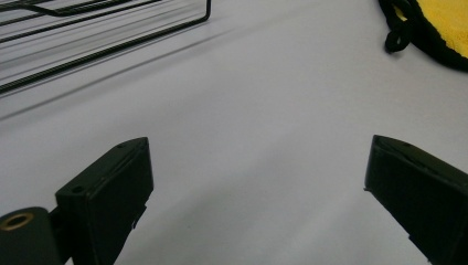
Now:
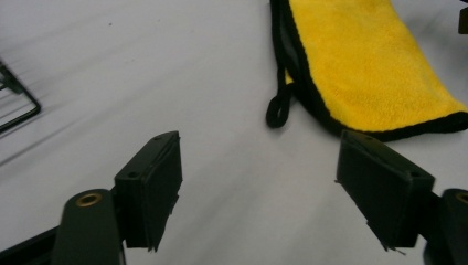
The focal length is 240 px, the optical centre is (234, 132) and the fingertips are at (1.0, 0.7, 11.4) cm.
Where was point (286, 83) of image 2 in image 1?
[402, 20]
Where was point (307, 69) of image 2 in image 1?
[420, 12]
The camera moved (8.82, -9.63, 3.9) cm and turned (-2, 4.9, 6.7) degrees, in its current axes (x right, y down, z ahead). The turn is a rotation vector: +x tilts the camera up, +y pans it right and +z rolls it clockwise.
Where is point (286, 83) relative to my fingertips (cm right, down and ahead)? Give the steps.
Match in image 1: (402, 20)
Lens distortion: small
Corrected for the turn = (402, 20) rotated by (2, -4.9, -6.7) degrees = (362, -1)
Disparity in y = -1 - 83 = -84 px
Pixels from centre = -1 - 132 = -133 px
Depth = (focal length * move down - pixels from centre * move ahead) / disparity = (240 * (-9.63) - (-133) * 3.9) / (-84) = (-2311.2 - (-518.7)) / (-84) = -1792.5 / (-84) = 21.3 cm
Right of the camera = (x - centre x) * depth / focal length = (286 - 234) * 21.3 / 240 = 4.6 cm
Down from the camera = (y - centre y) * depth / focal length = (83 - 132) * 21.3 / 240 = -4.3 cm
From the fingertips = (right, down, depth) - fingertips = (4.6, -4.3, 21.3) - (1.0, 0.7, 11.4) = (3.6, -5.0, 9.9) cm
Would the fingertips close on that exact spot? no
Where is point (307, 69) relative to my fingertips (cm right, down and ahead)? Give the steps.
Match in image 1: (420, 12)
Lens distortion: small
Corrected for the turn = (420, 12) rotated by (2, -4.9, -6.7) degrees = (378, -10)
Disparity in y = -10 - 69 = -79 px
Pixels from centre = -10 - 132 = -142 px
Depth = (focal length * move down - pixels from centre * move ahead) / disparity = (240 * (-9.63) - (-142) * 3.9) / (-79) = (-2311.2 - (-553.8)) / (-79) = -1757.4 / (-79) = 22.2 cm
Right of the camera = (x - centre x) * depth / focal length = (307 - 234) * 22.2 / 240 = 6.8 cm
Down from the camera = (y - centre y) * depth / focal length = (69 - 132) * 22.2 / 240 = -5.8 cm
From the fingertips = (right, down, depth) - fingertips = (6.8, -5.8, 22.2) - (1.0, 0.7, 11.4) = (5.8, -6.5, 10.8) cm
Would the fingertips close on that exact spot? no
